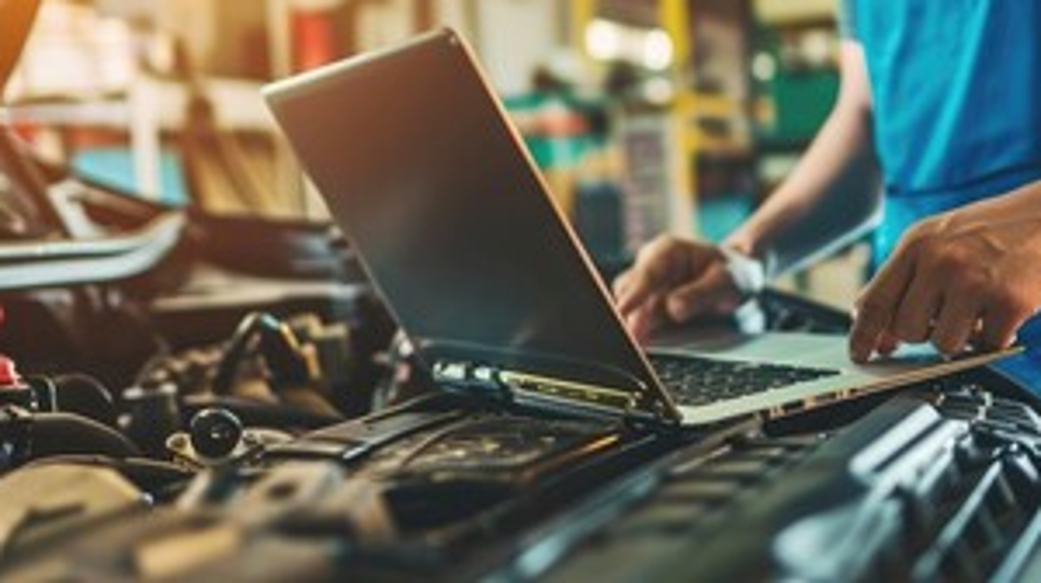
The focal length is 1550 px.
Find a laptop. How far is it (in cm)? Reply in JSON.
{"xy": [522, 258], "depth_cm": 92.5}
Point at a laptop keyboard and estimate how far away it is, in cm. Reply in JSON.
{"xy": [726, 376], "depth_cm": 105.4}
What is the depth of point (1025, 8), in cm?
119.2
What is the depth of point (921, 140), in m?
1.28
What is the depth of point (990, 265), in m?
0.97
